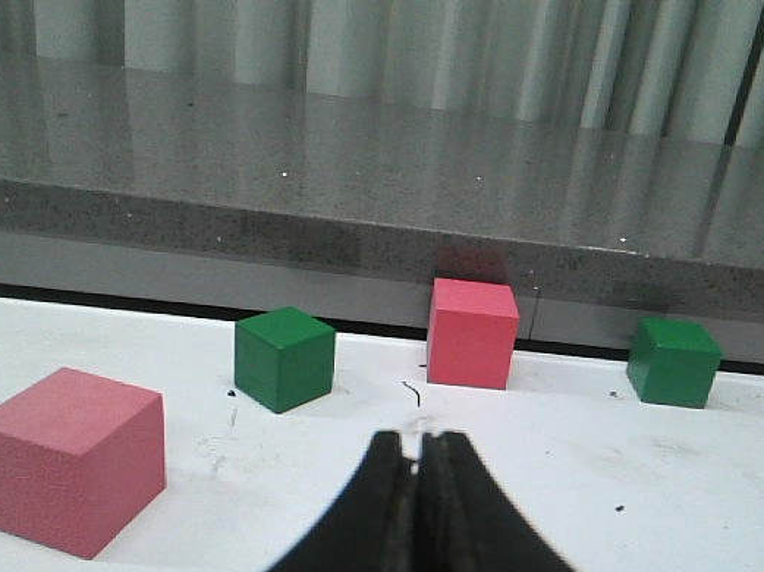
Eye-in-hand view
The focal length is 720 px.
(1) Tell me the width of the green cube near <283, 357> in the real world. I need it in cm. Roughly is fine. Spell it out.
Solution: six centimetres
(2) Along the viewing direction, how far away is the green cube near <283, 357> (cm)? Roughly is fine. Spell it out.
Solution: forty-five centimetres
